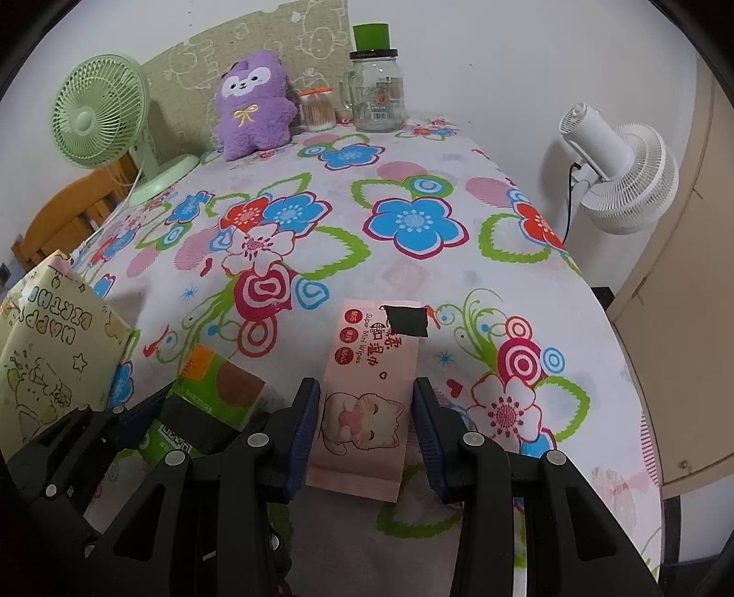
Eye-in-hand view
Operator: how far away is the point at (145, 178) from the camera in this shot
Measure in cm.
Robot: Close to 41.1cm.
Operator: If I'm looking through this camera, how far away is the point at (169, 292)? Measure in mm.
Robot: Roughly 200mm from the viewpoint.
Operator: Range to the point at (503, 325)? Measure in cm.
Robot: 15.0cm.
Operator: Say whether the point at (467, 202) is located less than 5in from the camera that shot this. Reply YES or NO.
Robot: NO
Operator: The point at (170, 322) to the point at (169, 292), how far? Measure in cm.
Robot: They're about 3.8cm apart.
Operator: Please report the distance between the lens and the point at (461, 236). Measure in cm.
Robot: Close to 20.0cm.
